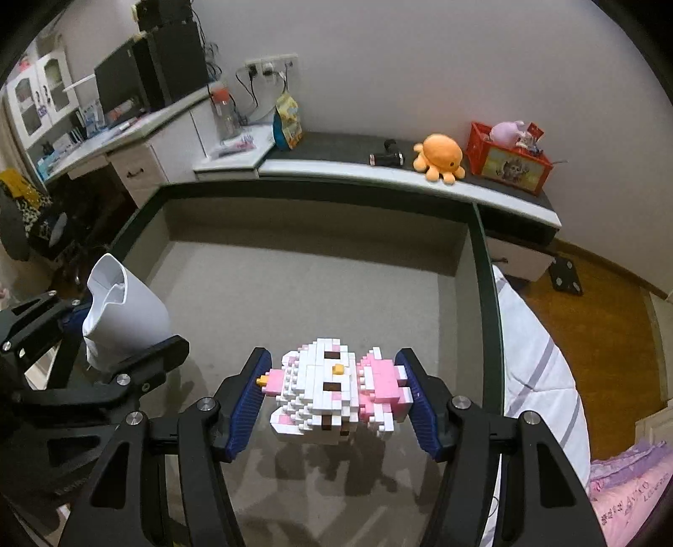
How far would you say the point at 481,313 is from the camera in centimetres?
12.7

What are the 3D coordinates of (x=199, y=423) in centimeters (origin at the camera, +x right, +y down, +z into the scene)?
(-3.9, 4.0, 6.2)

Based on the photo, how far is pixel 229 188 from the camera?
0.189 m

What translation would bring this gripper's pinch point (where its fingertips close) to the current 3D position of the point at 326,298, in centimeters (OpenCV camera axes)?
(-0.4, -2.9, 5.1)

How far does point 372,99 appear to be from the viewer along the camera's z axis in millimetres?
836

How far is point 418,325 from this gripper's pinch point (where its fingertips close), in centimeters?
6.9

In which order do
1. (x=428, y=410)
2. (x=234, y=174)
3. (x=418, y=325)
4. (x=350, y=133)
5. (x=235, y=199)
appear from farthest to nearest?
1. (x=350, y=133)
2. (x=234, y=174)
3. (x=235, y=199)
4. (x=418, y=325)
5. (x=428, y=410)

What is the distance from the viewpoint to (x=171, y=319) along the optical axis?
0.580 ft

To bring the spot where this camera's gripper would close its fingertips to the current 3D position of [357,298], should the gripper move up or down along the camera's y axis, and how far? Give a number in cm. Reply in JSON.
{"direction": "up", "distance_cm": 3.0}

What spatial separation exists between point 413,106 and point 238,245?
100.4 cm

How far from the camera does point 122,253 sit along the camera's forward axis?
16.8cm

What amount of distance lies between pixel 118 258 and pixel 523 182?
114.4 centimetres

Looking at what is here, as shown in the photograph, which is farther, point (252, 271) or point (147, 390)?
point (252, 271)

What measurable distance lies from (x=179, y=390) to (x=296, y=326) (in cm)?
9.5

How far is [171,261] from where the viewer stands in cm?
21.1

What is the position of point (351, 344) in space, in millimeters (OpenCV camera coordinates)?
(13, 35, 161)

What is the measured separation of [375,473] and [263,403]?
0.255ft

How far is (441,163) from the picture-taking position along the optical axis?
2.398 ft

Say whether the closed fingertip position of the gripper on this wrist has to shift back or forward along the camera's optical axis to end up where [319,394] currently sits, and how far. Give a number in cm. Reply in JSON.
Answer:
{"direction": "back", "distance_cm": 4.8}

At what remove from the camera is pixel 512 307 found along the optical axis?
0.167 meters

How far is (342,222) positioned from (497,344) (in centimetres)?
13.4

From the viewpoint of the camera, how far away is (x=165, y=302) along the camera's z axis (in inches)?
7.31

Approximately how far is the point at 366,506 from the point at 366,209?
0.627 ft

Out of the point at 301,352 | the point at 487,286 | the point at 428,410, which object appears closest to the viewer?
the point at 428,410

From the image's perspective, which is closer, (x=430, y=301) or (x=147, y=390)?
(x=147, y=390)

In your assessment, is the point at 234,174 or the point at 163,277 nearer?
the point at 163,277

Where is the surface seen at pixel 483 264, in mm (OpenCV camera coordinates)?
(90, -14, 134)
